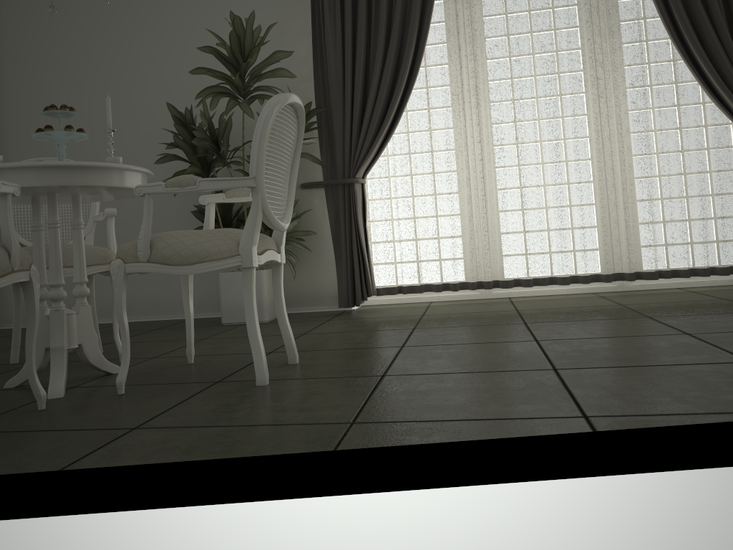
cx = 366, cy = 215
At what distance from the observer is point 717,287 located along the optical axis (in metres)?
4.45

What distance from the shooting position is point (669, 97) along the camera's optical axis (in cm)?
435

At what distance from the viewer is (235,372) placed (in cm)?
249

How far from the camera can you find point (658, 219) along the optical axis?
4.39m

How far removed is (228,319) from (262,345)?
212cm

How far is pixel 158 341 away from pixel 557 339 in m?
2.21

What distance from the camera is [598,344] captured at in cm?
255

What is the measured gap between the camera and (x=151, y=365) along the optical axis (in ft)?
9.20

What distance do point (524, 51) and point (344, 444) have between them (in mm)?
3730

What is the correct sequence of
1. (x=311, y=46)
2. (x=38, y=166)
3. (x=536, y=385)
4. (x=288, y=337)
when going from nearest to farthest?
(x=536, y=385) → (x=38, y=166) → (x=288, y=337) → (x=311, y=46)

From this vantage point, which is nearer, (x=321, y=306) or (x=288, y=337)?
(x=288, y=337)

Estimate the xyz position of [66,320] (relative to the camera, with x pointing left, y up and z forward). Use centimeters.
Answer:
(116, -41, 246)

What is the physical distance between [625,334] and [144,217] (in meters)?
2.04

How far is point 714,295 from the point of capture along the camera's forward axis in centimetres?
398

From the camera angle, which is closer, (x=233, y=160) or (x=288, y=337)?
(x=288, y=337)

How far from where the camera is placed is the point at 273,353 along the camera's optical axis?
2.90m

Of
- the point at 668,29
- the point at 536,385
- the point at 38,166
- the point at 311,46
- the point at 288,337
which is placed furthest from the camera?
the point at 311,46

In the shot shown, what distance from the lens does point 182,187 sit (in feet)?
7.21

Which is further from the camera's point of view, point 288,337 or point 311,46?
point 311,46

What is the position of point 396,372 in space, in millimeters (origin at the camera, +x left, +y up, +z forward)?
(-109, -564, 2275)

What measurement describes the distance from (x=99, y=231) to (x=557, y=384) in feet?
13.8

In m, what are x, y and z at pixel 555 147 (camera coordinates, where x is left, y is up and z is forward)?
(-1.32, 0.48, 4.43)

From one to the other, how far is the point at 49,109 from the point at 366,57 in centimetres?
261
